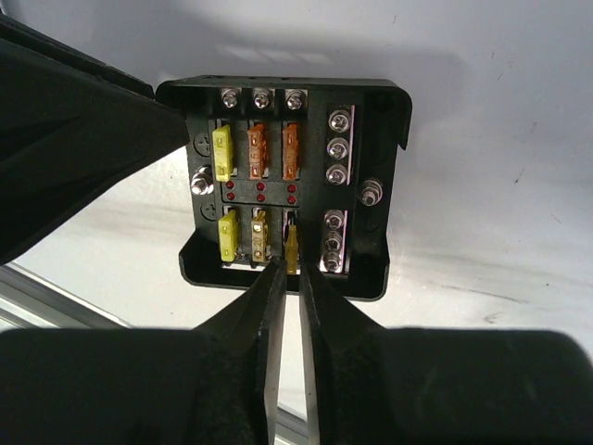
remaining end effector advance to the fuse box at (x=279, y=85): 3.1 centimeters.
the thin yellow fuse at (x=292, y=248) horizontal offset from tool tip: Right by 0.3 centimeters.
the fuse box at (x=279, y=85) lateral displacement from the gripper axis: Left by 0.1 centimeters.
the thin yellow fuse at (x=292, y=248) distance to camera: 14.6 centimeters.
